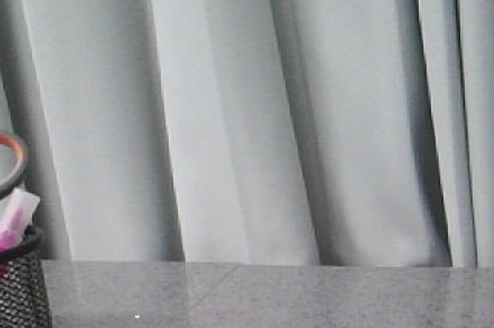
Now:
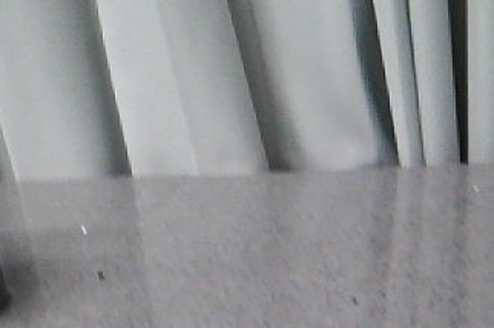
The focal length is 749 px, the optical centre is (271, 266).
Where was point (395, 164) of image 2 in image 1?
[447, 265]
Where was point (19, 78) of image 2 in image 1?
[82, 163]
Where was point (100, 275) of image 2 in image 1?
out of view
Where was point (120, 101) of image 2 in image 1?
[177, 188]
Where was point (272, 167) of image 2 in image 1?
[323, 262]
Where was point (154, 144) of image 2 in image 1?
[207, 231]
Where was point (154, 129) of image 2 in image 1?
[208, 216]
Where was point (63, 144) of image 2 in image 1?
[119, 227]
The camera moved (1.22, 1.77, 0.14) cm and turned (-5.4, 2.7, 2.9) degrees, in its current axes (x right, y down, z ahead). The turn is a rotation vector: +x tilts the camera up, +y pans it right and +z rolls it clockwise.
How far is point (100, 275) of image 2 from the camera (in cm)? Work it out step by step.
Same point in image 1: out of view, so can't triangulate
Estimated depth: about 47.9 cm
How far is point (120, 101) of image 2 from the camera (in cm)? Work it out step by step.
Same point in image 1: (177, 188)
Lens distortion: small
With the camera's turn undone = (177, 188) rotated by (5.4, -2.7, -2.9) degrees = (134, 121)
Shift in y = 121 - 101 = 20 px
Pixels from centre = 121 - 266 = -145 px
Depth = (focal length * move down - pixels from centre * move ahead) / shift = (749 * 1.77 - (-145) * 0.14) / 20 = (1325.73 - (-20.3)) / 20 = 1346.03 / 20 = 67.3 cm
